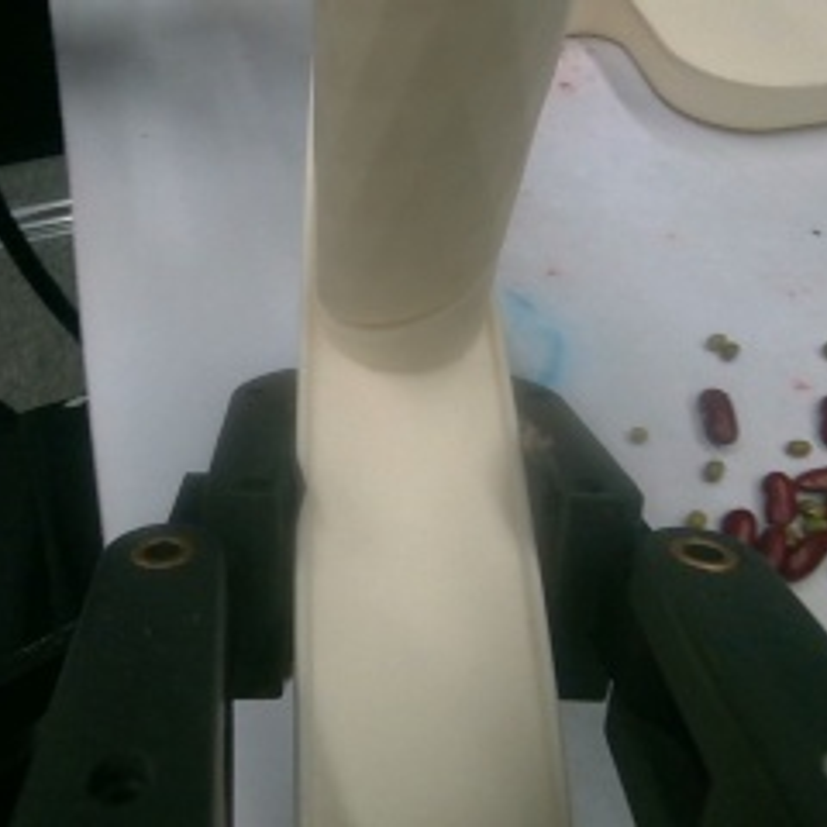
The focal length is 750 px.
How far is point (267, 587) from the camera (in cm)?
7.9
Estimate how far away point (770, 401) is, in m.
0.194
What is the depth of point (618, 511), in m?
0.077
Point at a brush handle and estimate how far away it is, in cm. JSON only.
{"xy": [411, 429], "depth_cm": 9.2}
